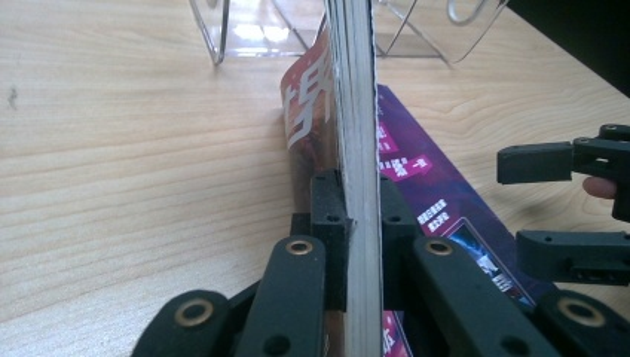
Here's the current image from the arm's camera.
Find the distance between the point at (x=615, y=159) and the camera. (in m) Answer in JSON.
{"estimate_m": 0.176}
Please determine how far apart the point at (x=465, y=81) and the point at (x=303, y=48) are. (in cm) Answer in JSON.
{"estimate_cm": 16.9}
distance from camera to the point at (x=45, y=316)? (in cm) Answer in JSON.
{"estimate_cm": 11.5}
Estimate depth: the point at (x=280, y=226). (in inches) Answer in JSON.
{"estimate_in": 6.5}
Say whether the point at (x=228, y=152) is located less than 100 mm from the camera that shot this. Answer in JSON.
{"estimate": false}
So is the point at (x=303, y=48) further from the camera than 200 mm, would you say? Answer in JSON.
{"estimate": true}
